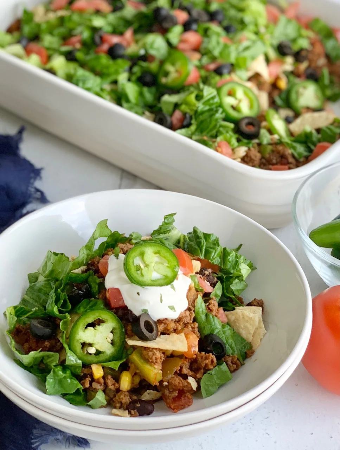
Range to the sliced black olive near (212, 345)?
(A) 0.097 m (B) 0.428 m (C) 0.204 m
B
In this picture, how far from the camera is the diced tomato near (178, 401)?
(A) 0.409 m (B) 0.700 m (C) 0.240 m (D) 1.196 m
A
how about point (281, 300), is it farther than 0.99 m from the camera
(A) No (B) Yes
A
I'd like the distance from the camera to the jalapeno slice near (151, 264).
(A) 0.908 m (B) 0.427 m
B
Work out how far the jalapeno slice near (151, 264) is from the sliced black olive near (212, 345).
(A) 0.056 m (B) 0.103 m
A
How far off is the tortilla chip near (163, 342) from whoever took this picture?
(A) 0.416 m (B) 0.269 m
A
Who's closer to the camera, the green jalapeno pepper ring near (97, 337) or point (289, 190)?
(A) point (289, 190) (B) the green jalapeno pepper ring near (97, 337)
B
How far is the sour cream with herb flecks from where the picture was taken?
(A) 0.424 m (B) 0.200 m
A
